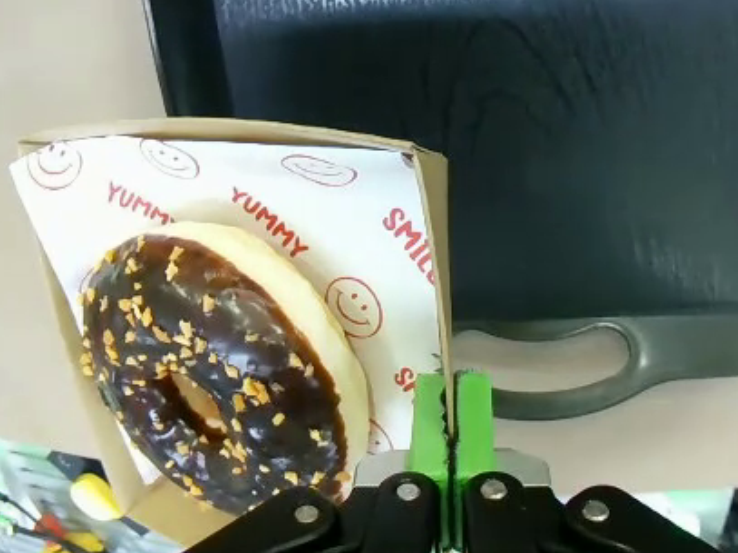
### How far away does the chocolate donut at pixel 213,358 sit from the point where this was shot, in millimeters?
It's about 153mm away.

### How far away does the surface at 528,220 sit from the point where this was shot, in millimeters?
It's about 274mm away.

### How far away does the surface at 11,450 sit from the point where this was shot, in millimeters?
It's about 727mm away.

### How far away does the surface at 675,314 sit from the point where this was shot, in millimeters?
It's about 280mm away.

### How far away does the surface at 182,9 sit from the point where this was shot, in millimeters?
It's about 249mm away.

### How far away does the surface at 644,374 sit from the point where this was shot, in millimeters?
It's about 273mm away.

